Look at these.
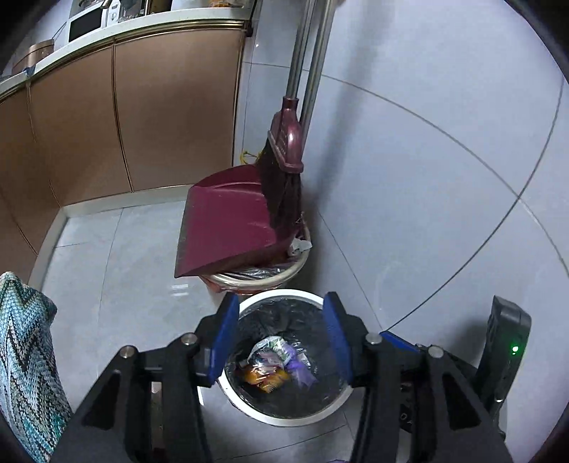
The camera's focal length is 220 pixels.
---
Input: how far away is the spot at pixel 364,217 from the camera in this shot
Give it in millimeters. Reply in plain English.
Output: The picture puts the spot at pixel 364,217 at a depth of 360 mm.
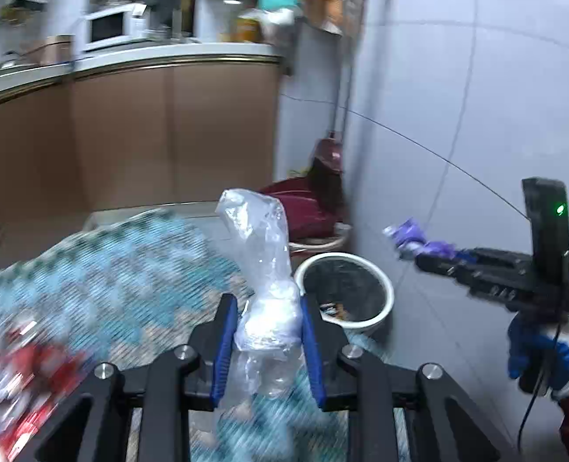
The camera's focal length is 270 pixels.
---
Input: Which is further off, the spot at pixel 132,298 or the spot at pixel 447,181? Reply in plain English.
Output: Of the spot at pixel 132,298 and the spot at pixel 447,181, the one with the larger depth is the spot at pixel 447,181.
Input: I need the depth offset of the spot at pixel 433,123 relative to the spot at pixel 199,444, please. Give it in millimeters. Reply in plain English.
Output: Along the viewing axis, the spot at pixel 433,123 lies beyond the spot at pixel 199,444 by 320 mm.
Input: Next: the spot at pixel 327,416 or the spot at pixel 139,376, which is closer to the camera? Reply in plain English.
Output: Between the spot at pixel 327,416 and the spot at pixel 139,376, the one closer to the camera is the spot at pixel 139,376.
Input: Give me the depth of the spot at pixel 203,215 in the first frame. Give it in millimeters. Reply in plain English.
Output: Looking through the camera, the spot at pixel 203,215 in the first frame is about 448 mm away.
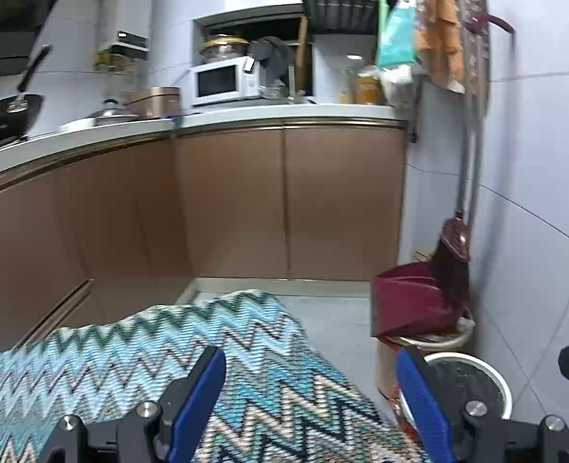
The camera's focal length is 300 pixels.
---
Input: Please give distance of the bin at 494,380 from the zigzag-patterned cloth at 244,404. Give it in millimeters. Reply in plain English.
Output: Going straight from the bin at 494,380 to the zigzag-patterned cloth at 244,404 covers 553 mm.
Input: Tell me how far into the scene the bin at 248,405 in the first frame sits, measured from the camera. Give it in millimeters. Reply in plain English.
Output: The bin at 248,405 in the first frame sits 254 mm from the camera.
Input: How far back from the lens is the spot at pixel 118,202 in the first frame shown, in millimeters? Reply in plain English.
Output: The range from the camera to the spot at pixel 118,202 in the first frame shown is 779 mm.
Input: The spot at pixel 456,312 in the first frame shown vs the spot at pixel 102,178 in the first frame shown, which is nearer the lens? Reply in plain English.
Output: Measured from the camera, the closer of the spot at pixel 456,312 in the first frame shown and the spot at pixel 102,178 in the first frame shown is the spot at pixel 456,312 in the first frame shown.
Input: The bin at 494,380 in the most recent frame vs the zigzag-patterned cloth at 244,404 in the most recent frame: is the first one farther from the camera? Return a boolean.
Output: true
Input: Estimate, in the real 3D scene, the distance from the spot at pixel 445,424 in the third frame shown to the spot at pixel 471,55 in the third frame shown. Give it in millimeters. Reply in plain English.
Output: The distance from the spot at pixel 445,424 in the third frame shown to the spot at pixel 471,55 in the third frame shown is 807 mm.
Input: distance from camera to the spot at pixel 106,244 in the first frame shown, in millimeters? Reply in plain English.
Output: The camera sees the spot at pixel 106,244 in the first frame shown at a depth of 674 mm.
